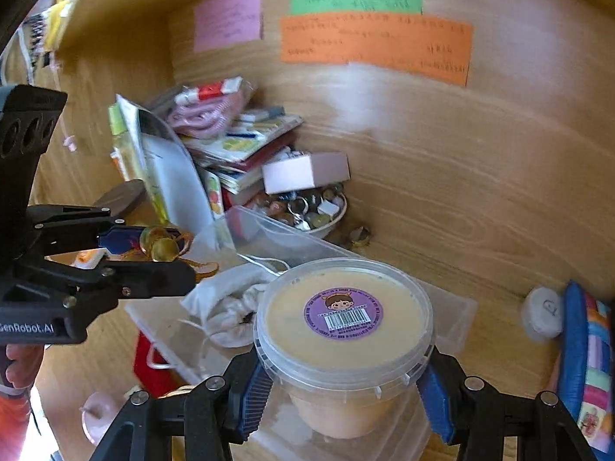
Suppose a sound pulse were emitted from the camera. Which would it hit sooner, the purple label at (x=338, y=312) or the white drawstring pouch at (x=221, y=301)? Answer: the purple label
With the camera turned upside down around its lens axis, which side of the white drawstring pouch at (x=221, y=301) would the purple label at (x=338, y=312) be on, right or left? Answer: left
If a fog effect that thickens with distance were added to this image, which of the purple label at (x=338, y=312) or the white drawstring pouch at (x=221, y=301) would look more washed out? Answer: the white drawstring pouch
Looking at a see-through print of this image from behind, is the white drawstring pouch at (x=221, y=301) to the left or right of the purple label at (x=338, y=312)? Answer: right
